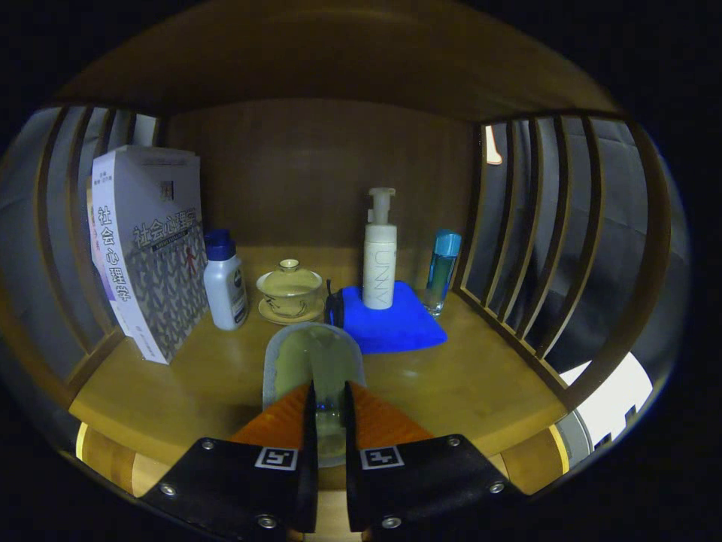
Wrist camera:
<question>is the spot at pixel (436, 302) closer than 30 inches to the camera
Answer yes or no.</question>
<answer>yes</answer>
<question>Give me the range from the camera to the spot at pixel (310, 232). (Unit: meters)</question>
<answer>0.358 meters</answer>
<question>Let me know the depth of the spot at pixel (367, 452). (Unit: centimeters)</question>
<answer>6.2 centimeters</answer>
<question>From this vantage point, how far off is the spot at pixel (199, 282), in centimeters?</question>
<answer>27.7 centimeters</answer>
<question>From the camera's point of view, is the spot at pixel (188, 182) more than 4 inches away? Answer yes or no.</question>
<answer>yes</answer>
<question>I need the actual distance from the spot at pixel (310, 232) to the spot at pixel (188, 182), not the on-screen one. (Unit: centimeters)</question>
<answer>19.5 centimeters</answer>
